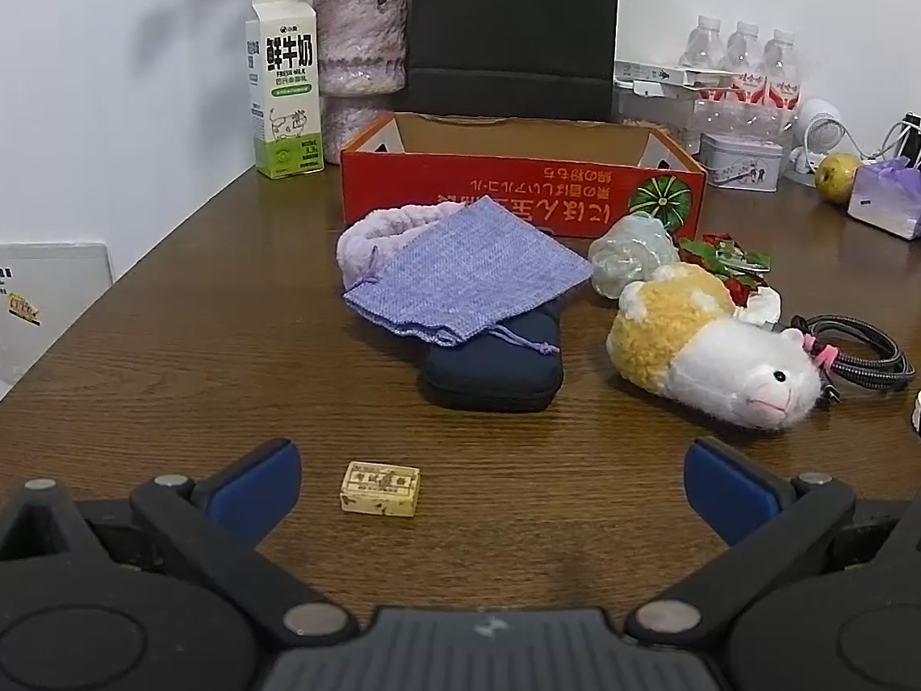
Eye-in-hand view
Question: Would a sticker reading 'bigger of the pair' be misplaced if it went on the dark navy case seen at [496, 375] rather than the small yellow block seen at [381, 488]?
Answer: no

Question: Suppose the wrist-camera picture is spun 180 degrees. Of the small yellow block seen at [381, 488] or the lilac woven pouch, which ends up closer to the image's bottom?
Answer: the lilac woven pouch

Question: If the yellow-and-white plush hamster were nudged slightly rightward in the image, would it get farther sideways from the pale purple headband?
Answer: yes

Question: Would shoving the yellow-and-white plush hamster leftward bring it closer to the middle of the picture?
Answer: yes

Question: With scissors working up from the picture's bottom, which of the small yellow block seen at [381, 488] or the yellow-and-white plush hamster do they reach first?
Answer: the small yellow block

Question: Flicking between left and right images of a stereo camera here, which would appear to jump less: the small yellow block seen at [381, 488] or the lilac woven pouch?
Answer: the lilac woven pouch

